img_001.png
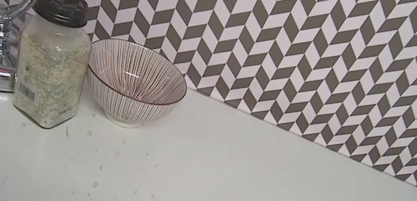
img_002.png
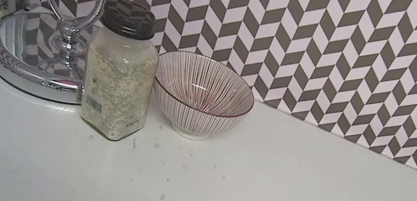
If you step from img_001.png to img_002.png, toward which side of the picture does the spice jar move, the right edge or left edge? right edge
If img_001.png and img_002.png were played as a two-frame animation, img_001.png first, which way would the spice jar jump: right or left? right
